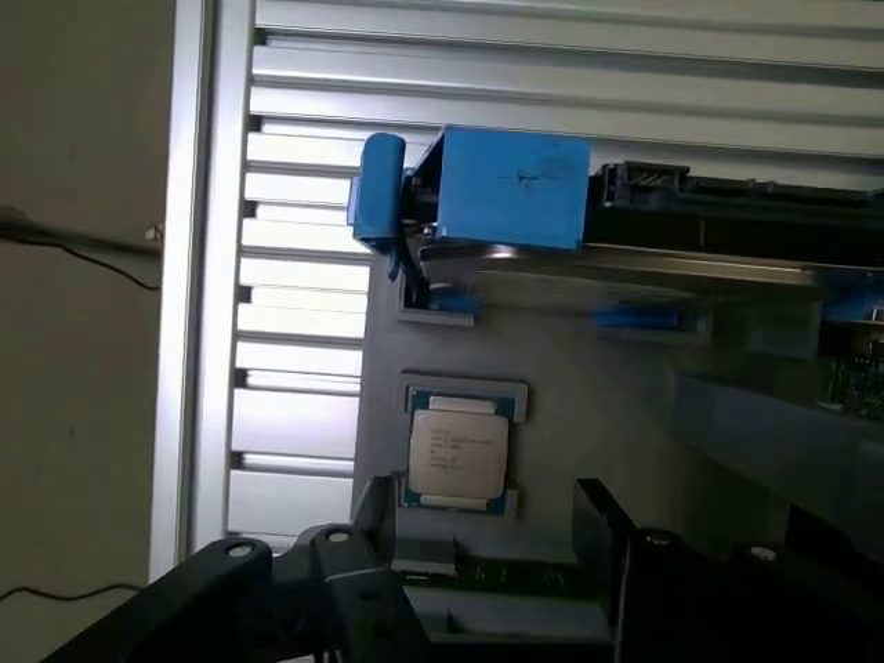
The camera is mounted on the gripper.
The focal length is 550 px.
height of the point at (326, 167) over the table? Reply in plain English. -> The point at (326, 167) is 0.0 centimetres above the table.
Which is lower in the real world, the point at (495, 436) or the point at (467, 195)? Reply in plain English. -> Of the point at (495, 436) and the point at (467, 195), the point at (495, 436) is lower.
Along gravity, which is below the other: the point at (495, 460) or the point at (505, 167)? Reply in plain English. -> Of the point at (495, 460) and the point at (505, 167), the point at (495, 460) is lower.
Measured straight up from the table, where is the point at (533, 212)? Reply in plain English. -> Measured up from the table, the point at (533, 212) is at 16.0 centimetres.
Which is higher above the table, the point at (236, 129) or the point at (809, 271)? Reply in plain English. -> Of the point at (236, 129) and the point at (809, 271), the point at (809, 271) is higher.
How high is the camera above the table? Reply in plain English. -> The camera is 25.5 centimetres above the table.
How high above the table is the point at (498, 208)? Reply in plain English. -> Measured up from the table, the point at (498, 208) is at 16.0 centimetres.
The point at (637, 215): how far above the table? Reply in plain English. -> Relative to the table, the height of the point at (637, 215) is 15.4 centimetres.
